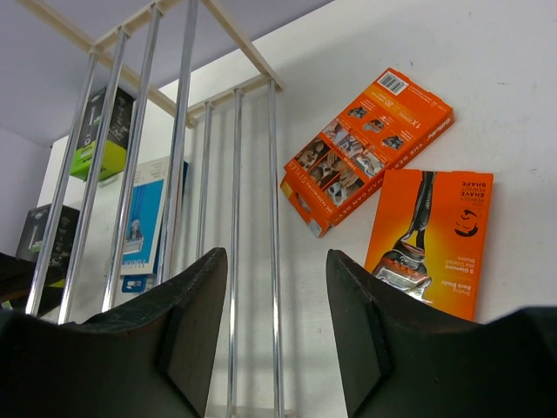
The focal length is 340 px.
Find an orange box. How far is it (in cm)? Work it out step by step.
Location: (428, 235)
Opposite edges: (373, 232), (482, 247)
Size in the image = sqrt((482 - 373)^2 + (247 - 232)^2) = 110 px
Real size: about 9.5 cm
Distance from the camera = focal length * real size / size in the image = 340 * 9.5 / 110 = 29.4 cm
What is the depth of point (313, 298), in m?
0.376
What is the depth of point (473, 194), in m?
0.306
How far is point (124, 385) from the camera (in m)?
0.057
